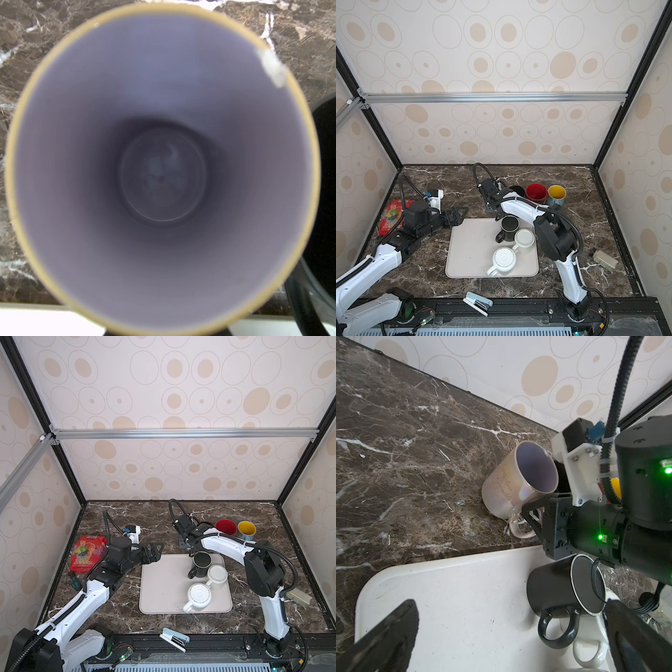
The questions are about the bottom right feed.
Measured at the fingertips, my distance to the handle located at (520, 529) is 244mm.
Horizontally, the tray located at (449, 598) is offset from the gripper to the left.
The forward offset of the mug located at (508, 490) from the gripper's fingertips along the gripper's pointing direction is 202mm.
